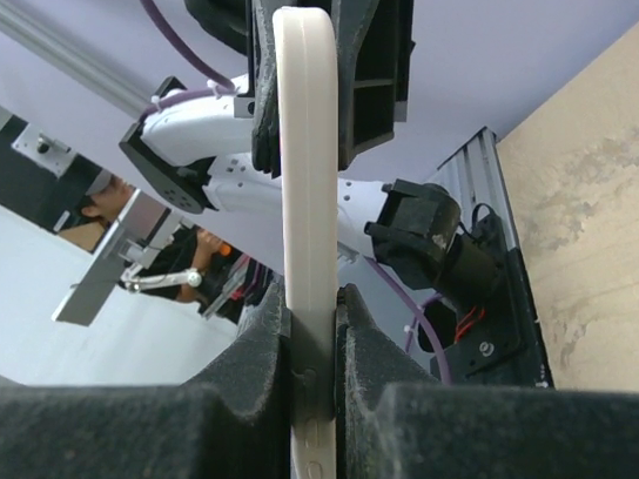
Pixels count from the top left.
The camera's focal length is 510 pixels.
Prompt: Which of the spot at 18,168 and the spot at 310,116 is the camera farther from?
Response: the spot at 18,168

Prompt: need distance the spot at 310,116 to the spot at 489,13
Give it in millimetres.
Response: 627 millimeters

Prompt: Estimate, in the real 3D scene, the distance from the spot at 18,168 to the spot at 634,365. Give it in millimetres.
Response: 1216 millimeters

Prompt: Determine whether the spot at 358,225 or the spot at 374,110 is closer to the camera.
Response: the spot at 374,110

